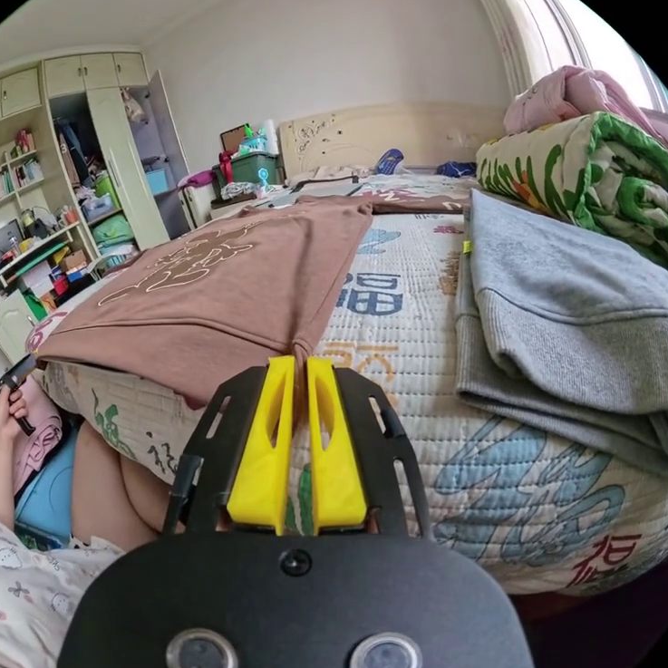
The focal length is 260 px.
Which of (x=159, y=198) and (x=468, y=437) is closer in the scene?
(x=468, y=437)

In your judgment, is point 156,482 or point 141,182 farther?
point 141,182

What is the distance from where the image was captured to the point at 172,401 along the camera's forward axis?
24.9 centimetres

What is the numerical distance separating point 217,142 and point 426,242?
372.0 cm

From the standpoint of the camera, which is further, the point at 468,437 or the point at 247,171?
the point at 247,171

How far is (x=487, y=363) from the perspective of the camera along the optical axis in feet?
0.608

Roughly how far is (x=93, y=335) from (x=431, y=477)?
0.494 metres

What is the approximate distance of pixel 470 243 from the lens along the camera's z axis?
33.5 centimetres

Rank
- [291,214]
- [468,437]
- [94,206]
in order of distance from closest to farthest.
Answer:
[468,437]
[291,214]
[94,206]

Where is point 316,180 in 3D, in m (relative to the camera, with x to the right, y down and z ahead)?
(-0.122, -1.459, 2.228)

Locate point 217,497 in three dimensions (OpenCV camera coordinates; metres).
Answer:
(-0.030, 0.043, 0.054)

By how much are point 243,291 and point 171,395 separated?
166 millimetres

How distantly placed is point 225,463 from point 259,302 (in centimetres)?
26.5

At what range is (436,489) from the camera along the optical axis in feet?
0.540

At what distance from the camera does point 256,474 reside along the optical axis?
0.204 feet

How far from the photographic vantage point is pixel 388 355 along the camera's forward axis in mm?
233

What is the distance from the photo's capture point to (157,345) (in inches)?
9.73

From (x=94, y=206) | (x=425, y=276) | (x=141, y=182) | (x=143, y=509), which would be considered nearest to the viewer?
(x=425, y=276)

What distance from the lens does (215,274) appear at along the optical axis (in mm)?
405

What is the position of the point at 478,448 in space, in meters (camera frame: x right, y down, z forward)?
(0.112, 0.082, 0.167)

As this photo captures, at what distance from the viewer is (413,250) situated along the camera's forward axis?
414 millimetres

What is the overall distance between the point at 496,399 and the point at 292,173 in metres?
3.322

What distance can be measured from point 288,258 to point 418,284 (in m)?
0.218
